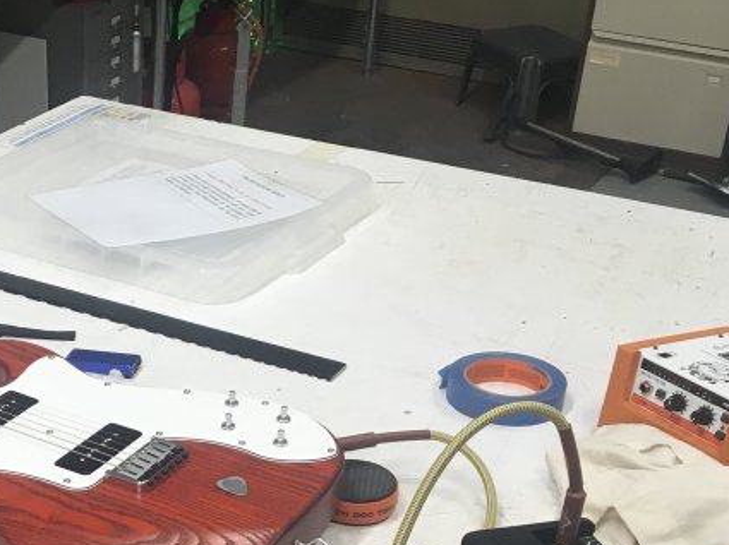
distance the electric guitar at column 42, row 461 to the plastic storage box with lid at column 153, row 153 (cm)	90
estimated depth of the blue roll of tape (cm)	217
depth at the electric guitar (cm)	190
